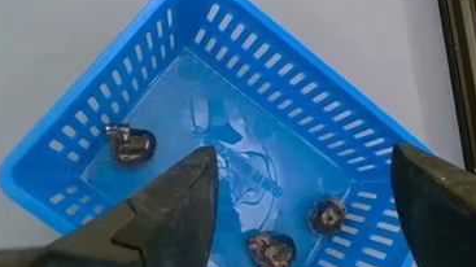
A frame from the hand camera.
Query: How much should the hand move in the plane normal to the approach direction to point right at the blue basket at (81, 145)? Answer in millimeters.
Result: Left by 87 mm, then down by 25 mm.
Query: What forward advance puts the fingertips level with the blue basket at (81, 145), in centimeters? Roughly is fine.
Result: 6 cm.
